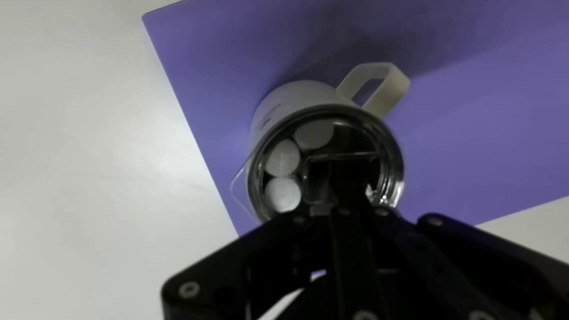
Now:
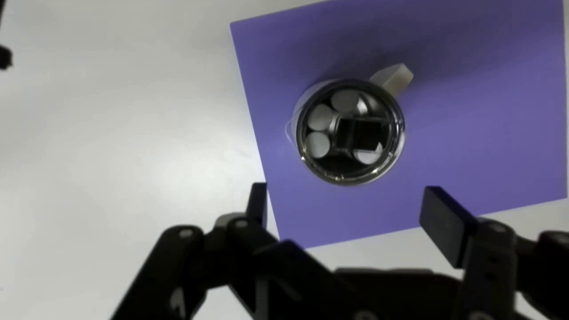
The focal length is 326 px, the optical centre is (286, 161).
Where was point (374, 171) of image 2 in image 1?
hidden
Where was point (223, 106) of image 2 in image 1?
[155, 131]
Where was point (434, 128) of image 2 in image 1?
[432, 126]
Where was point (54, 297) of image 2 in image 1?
out of view
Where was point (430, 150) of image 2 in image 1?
[427, 152]
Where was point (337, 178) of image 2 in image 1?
hidden
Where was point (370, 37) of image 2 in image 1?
[341, 16]
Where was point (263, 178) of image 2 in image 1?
[224, 211]
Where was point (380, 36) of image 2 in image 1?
[354, 13]
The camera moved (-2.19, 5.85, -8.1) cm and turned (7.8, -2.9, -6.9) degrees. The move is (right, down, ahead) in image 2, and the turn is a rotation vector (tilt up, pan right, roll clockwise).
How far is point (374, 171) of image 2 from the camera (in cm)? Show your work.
Same point in image 1: hidden, so can't triangulate
Depth ≈ 26.1 cm
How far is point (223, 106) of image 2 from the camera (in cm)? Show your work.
Same point in image 1: (155, 131)
Lens distortion: small
Without the rotation = (155, 131) rotated by (-7.8, 2.9, 6.9) degrees = (176, 161)
Parallax in y = 161 − 106 = 55 px
Pixels from centre = 161 − 161 = 0 px
Depth = (focal length × move down − pixels from centre × move ahead) / parallax = (326 × 5.85 − 0 × (-8.1)) / 55 = (1907.1 − 0) / 55 = 1907.1 / 55 = 34.7 cm
